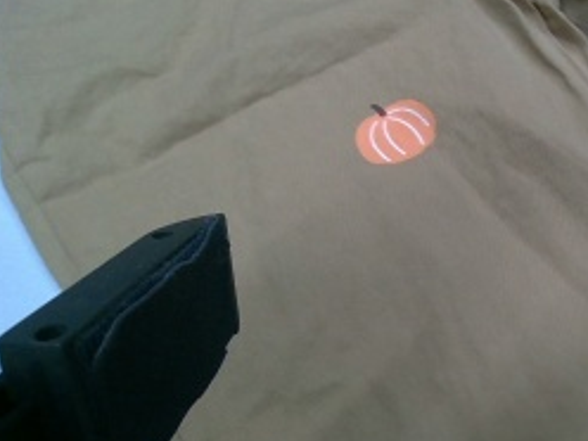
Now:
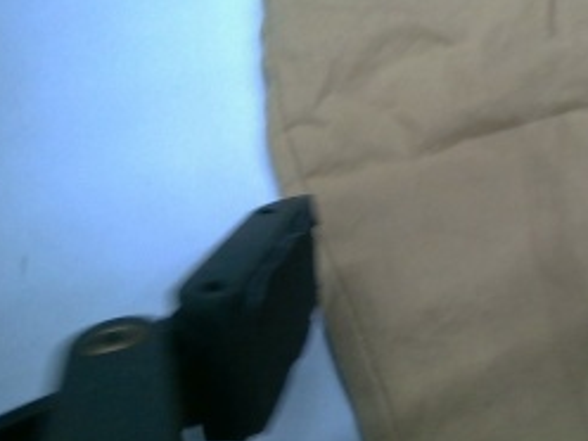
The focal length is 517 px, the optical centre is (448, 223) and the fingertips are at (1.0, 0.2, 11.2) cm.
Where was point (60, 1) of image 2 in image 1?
out of view
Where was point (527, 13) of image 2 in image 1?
[215, 38]
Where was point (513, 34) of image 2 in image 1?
[202, 56]
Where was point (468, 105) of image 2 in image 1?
[170, 116]
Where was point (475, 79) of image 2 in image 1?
[174, 96]
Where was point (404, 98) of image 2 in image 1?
[120, 124]
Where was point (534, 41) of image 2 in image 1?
[217, 57]
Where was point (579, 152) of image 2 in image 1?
[268, 128]
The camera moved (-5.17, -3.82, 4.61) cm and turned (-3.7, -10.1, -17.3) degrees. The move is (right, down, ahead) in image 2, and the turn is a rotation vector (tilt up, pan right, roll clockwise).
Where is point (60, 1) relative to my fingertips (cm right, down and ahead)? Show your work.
In image 1: out of view, so can't triangulate
Estimated depth ≈ 14.6 cm
Right of the camera ≈ -11.1 cm
Down from the camera ≈ -6.4 cm
Offset = (right, down, depth) - fingertips = (-11.1, -6.4, 14.6) - (1.0, 0.2, 11.2) = (-12.1, -6.6, 3.4) cm
Would the fingertips close on that exact spot? no
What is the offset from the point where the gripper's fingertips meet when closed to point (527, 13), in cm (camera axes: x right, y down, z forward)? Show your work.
In image 1: (215, 38)
Lens distortion: small
Without the rotation = (215, 38) rotated by (3.7, 10.1, 17.3) degrees = (379, -36)
Parallax in x = 379 - 527 = -148 px
Pixels from centre = 379 - 448 = -69 px
Depth = (focal length * move right - pixels from centre * move ahead) / parallax = (517 * (-5.17) - (-69) * 4.61) / (-148) = (-2672.89 - (-318.09)) / (-148) = -2354.8 / (-148) = 15.9 cm
Right of the camera = (x - centre x) * depth / focal length = (527 - 448) * 15.9 / 517 = 2.4 cm
Down from the camera = (y - centre y) * depth / focal length = (13 - 223) * 15.9 / 517 = -6.5 cm
Offset = (right, down, depth) - fingertips = (2.4, -6.5, 15.9) - (1.0, 0.2, 11.2) = (1.4, -6.7, 4.7) cm
Would the fingertips close on that exact spot? no
